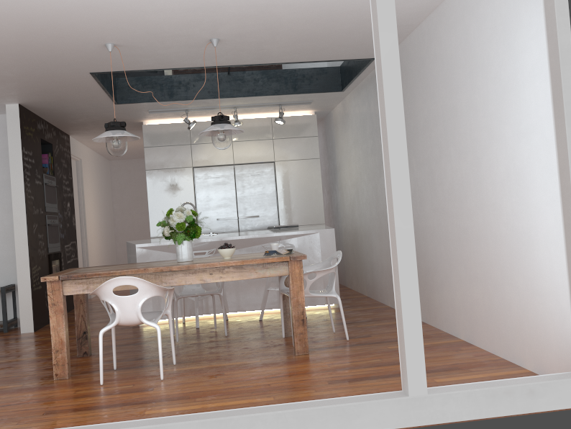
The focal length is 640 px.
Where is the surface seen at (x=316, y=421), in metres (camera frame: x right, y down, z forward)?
(0.14, 0.94, 2.92)

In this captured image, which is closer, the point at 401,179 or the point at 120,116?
the point at 401,179

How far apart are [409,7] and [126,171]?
30.8 ft

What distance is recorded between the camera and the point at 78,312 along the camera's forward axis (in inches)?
209

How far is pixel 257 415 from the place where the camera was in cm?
289

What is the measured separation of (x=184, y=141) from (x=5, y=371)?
4.38m

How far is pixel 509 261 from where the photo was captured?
155 inches

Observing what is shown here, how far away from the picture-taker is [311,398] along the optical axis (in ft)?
11.7

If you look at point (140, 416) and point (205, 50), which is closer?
point (140, 416)

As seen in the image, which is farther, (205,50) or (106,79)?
(106,79)

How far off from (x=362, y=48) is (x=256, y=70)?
6.81 feet

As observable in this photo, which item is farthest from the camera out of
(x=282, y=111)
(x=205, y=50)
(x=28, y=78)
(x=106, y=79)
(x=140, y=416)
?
(x=282, y=111)

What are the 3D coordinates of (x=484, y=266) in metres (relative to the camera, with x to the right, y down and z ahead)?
(1.34, 0.35, 4.31)

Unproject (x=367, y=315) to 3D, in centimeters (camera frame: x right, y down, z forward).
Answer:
(81, 100, 631)

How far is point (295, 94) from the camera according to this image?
25.2 ft

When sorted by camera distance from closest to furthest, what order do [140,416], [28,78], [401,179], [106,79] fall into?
[401,179] < [140,416] < [28,78] < [106,79]

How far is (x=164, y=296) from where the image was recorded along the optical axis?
4.48 meters

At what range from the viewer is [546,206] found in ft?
11.3

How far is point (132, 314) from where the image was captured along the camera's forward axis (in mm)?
4308

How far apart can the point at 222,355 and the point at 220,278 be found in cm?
66

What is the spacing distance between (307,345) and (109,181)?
359 inches

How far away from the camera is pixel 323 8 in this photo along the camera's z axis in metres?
4.61

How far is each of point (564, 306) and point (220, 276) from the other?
2.35 meters
